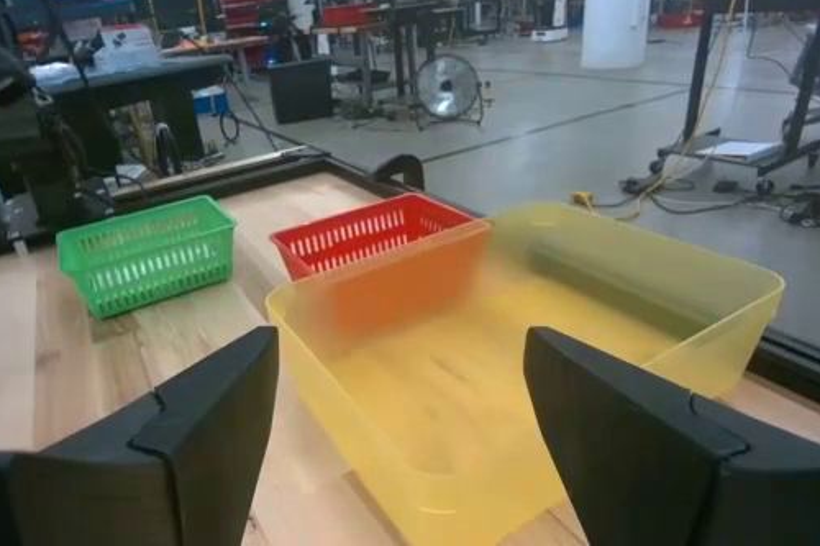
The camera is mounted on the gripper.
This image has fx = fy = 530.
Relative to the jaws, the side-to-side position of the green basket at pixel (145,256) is 7.5 in left.
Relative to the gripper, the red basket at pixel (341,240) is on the left.
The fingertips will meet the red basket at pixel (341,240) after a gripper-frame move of 0.8 in left, 4.0 in down and 14.3 in forward.
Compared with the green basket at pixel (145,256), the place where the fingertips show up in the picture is lower.
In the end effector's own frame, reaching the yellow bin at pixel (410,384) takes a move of 1.1 in right, 5.8 in down and 8.0 in forward.
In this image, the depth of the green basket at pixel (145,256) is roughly 18.1 in.
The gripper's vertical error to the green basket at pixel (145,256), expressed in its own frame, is 4.2 in down.
